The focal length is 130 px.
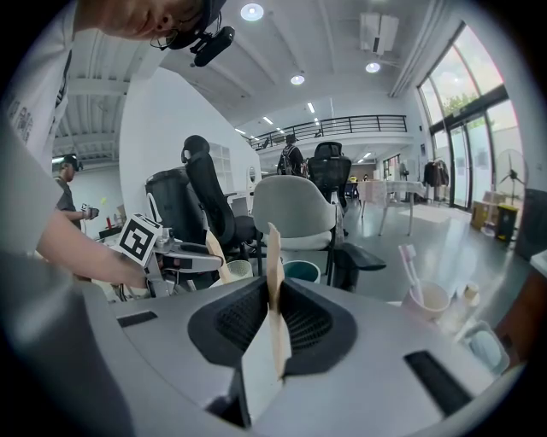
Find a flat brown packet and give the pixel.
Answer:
(276, 255)

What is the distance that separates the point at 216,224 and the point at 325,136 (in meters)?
5.564

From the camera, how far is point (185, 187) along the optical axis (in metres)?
1.014

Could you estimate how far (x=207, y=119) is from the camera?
2.401 meters

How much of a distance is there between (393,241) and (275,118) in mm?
7402

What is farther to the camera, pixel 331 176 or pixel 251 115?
pixel 251 115

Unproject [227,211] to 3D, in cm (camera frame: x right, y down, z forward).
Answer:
(-30.3, -3.9, 81.0)

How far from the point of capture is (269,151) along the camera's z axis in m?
5.704

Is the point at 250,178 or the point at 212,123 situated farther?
the point at 250,178

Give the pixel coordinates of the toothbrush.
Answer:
(408, 268)

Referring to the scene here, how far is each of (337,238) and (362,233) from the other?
138.9cm

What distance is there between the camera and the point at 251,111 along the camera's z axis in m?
5.253

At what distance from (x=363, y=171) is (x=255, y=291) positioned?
25.608 ft

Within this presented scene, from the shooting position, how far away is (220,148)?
2.675 m

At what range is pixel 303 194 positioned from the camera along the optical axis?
47.1cm

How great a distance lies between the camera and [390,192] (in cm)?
123.2

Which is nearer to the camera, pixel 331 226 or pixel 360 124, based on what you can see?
pixel 331 226

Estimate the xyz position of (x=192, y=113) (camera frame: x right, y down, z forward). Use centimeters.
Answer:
(-175.4, -224.0, 204.2)

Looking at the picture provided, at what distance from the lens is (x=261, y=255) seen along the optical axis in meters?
0.818
